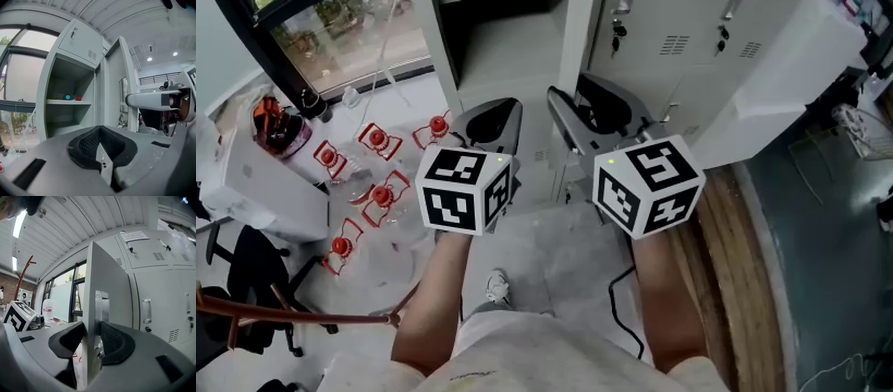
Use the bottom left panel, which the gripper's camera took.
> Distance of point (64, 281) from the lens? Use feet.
6.2
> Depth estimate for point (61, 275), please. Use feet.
6.9
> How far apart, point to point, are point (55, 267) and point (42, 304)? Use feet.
7.3
